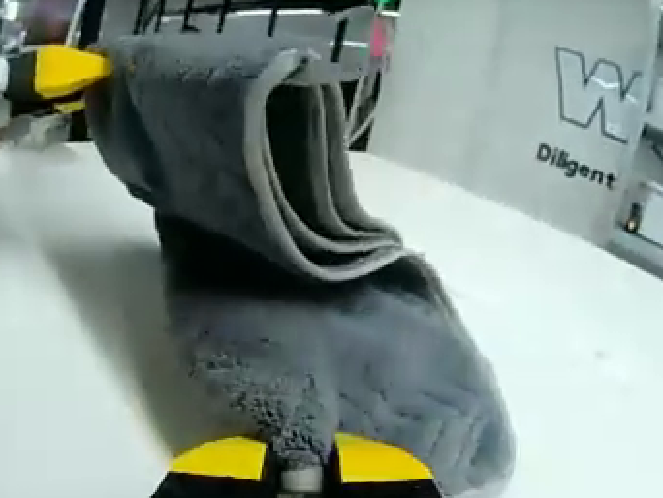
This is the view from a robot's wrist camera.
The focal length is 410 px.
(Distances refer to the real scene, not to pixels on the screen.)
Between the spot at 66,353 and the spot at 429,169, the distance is 260.6 cm.
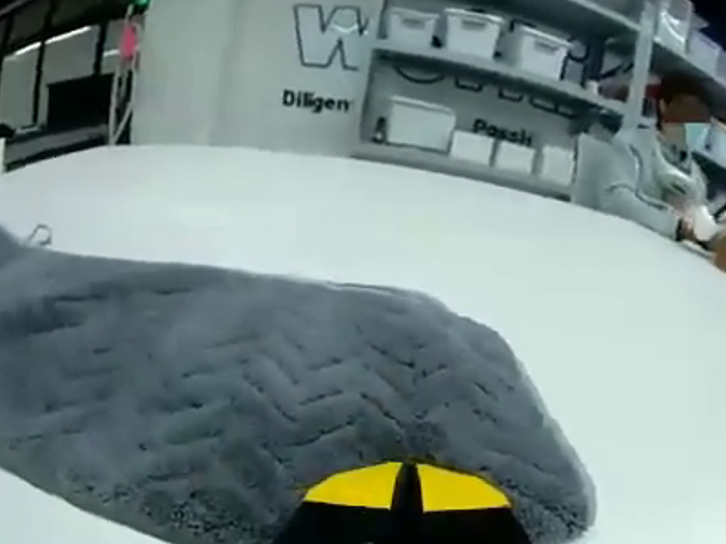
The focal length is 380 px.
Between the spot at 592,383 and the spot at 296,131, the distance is 257.5 cm.
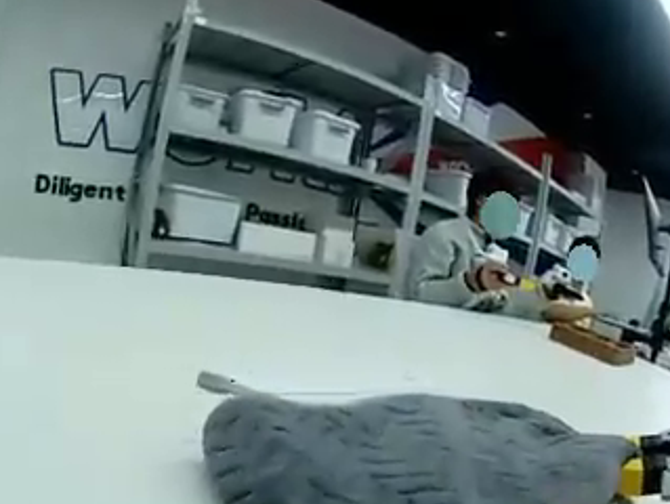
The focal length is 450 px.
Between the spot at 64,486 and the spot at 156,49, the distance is 269.9 cm.
